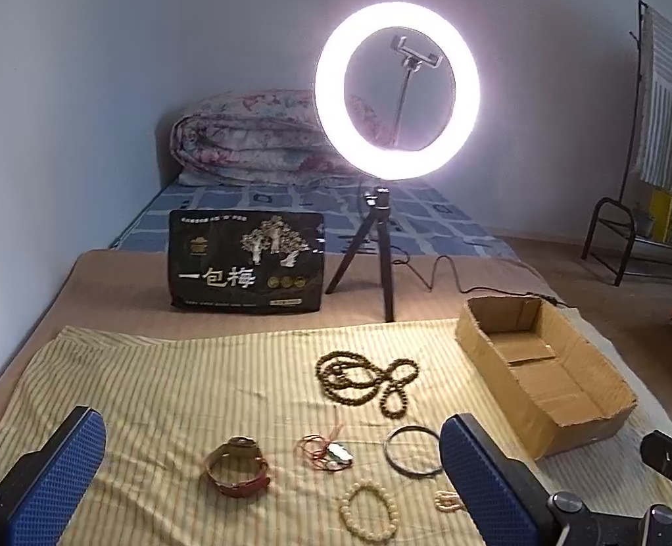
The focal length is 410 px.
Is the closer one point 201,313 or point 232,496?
point 232,496

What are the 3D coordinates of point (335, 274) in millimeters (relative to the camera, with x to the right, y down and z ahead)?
(-2, 3, 695)

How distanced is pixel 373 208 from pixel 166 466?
1.490 ft

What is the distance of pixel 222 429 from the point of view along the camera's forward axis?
394 millimetres

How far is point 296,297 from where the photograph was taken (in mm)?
616

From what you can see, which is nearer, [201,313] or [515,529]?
[515,529]

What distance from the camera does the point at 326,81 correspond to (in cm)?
47.7

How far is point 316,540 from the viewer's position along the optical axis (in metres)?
0.296

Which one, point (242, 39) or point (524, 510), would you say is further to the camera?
point (242, 39)

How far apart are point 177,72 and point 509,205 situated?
5.843ft

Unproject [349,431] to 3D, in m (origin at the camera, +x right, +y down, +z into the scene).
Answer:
(0.018, 0.169, 0.415)

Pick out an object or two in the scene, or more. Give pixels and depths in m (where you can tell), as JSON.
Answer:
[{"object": "brown bead necklace", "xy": [365, 380]}, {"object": "folded quilt", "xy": [247, 137], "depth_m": 1.276}, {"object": "cream bead bracelet", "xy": [369, 512]}, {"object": "empty cardboard box", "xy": [540, 373], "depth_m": 0.528}, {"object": "red-strap watch", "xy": [239, 466], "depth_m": 0.356}, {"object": "dark bangle", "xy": [413, 450]}]

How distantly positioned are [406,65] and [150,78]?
92.1cm

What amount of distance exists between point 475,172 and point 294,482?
6.380 feet

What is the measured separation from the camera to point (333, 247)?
915mm

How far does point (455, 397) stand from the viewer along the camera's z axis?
481mm

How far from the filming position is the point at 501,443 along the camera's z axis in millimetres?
414

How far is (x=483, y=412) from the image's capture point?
1.499 ft
